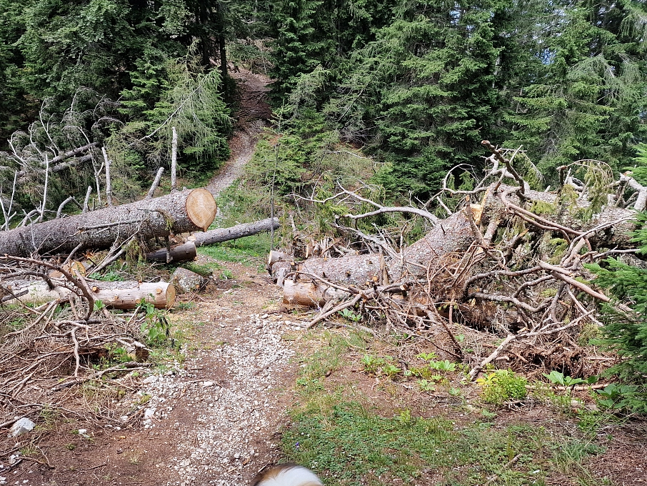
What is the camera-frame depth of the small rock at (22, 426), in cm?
364.6
